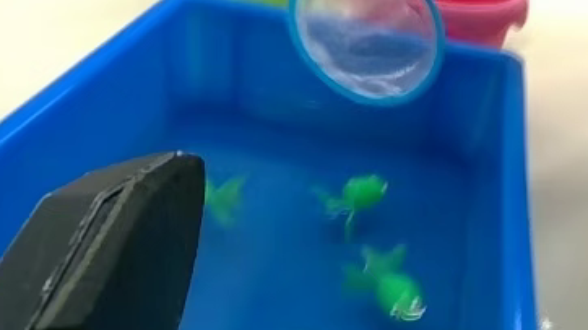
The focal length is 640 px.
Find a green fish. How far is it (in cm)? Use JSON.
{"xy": [398, 295], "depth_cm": 24.9}
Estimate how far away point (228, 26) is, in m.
0.332
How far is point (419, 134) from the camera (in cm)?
33.5
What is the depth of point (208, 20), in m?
0.332
